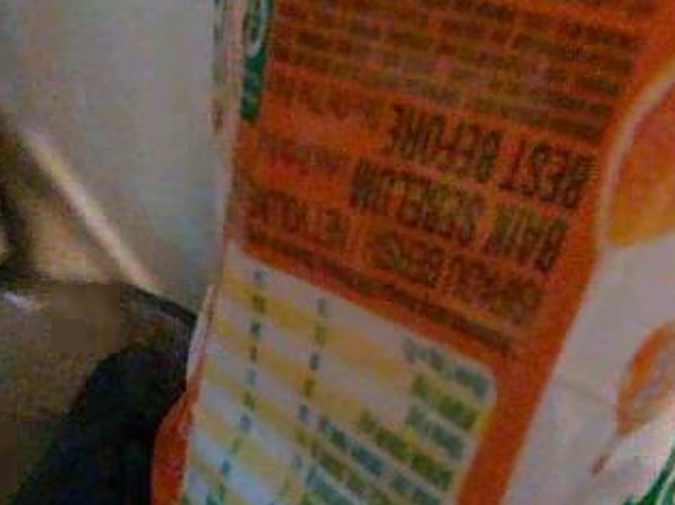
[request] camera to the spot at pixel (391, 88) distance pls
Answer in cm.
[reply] 5.8 centimetres
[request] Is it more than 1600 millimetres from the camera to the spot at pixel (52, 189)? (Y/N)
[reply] N
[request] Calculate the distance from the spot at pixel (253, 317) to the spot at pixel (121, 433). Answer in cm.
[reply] 1.8 centimetres
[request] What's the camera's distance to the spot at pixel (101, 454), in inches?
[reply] 2.6 inches
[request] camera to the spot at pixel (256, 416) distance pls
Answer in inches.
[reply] 2.4 inches
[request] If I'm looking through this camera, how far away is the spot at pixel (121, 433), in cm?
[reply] 6.9 centimetres
